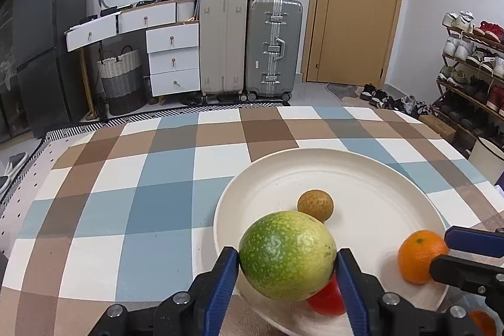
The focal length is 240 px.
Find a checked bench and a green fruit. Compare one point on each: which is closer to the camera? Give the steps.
Checked bench: pixel (101, 219), depth ≈ 20.7 cm
Green fruit: pixel (287, 256), depth ≈ 11.0 cm
Depths: 11.0 < 20.7
Answer: green fruit
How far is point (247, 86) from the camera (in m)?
1.91
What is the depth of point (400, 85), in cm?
253.5
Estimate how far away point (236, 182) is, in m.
0.23
